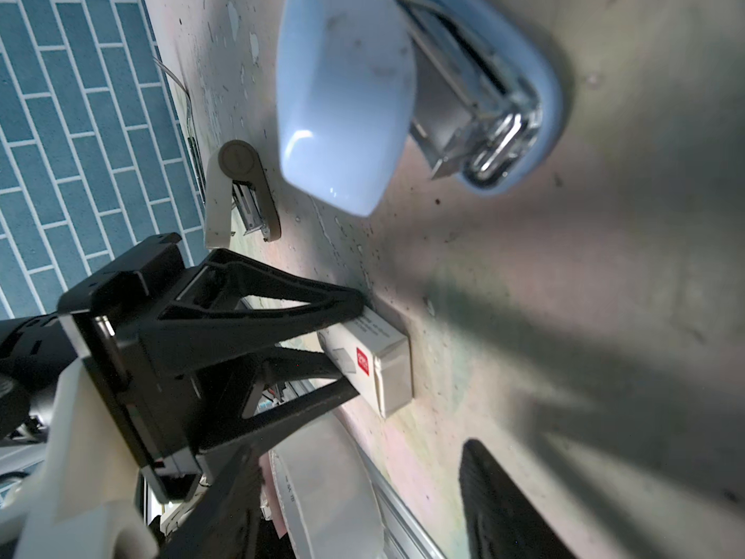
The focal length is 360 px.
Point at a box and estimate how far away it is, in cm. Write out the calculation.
Location: (365, 345)
Edge pixels: (347, 321), (411, 398)
Apparent span = sqrt((411 - 347)^2 + (398 - 321)^2) = 100 px
Actual span: about 3.7 cm
Depth = focal length * actual span / apparent span = 360 * 3.7 / 100 = 13.3 cm
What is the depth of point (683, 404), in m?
0.060
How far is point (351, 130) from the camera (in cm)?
5.1
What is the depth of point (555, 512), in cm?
9.3
